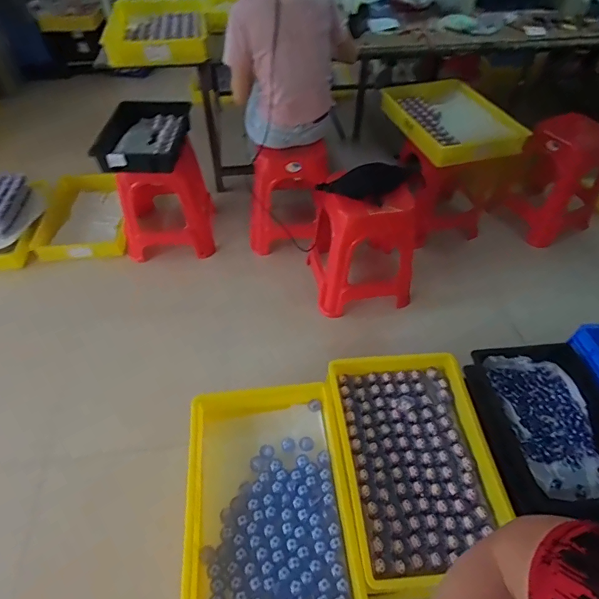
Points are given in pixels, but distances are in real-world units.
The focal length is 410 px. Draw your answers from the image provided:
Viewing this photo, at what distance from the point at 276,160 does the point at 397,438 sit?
1167mm

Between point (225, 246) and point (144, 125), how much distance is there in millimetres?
638

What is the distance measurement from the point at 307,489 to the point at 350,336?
2.984ft

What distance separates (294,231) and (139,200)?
2.770 feet

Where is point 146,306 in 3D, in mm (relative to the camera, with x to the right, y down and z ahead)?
(-712, 31, 1934)

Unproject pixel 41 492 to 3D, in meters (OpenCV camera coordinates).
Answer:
(-0.918, 0.688, 1.476)

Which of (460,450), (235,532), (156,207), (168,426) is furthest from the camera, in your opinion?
(156,207)

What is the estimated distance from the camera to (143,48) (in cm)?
171.1

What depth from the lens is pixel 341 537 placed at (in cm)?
104.8

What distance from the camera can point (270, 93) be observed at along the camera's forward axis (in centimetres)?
148.8

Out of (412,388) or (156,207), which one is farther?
(156,207)

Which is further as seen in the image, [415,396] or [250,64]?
[250,64]

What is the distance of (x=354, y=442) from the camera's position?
1.184 m

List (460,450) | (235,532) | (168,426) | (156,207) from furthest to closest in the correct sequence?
(156,207), (168,426), (460,450), (235,532)

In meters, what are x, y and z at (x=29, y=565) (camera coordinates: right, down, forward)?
(-0.870, 0.856, 1.334)

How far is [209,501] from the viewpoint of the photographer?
1125 mm

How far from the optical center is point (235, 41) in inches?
56.68

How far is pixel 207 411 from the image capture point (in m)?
1.240

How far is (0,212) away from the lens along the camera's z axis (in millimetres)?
1935

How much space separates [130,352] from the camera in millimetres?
1880

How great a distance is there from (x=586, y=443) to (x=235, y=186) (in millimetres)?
1896

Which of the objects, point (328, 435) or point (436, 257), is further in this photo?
point (436, 257)

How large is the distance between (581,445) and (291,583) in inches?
33.84
